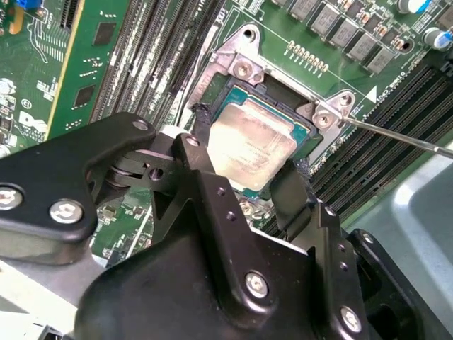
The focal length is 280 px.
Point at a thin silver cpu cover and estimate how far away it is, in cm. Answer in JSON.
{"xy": [252, 143], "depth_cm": 14.3}
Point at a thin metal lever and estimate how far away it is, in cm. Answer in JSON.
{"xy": [422, 144], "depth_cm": 9.6}
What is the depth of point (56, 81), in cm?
13.9
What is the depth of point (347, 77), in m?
0.130
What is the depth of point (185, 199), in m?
0.091
